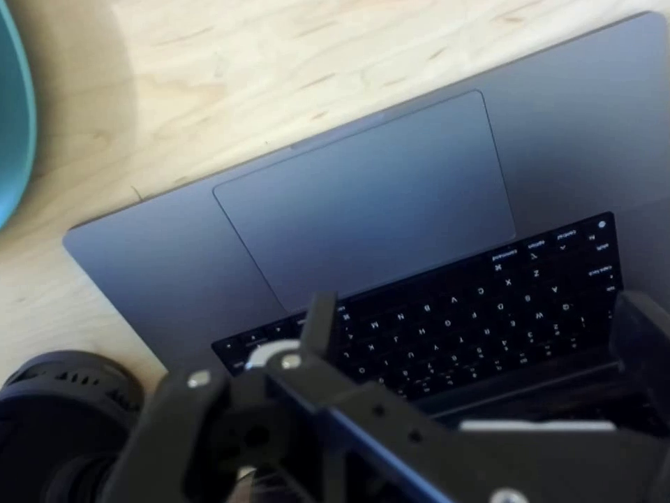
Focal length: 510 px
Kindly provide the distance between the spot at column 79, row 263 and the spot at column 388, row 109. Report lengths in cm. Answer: 21.1
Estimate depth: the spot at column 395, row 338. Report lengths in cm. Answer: 36.3
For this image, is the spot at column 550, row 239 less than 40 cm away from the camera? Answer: yes
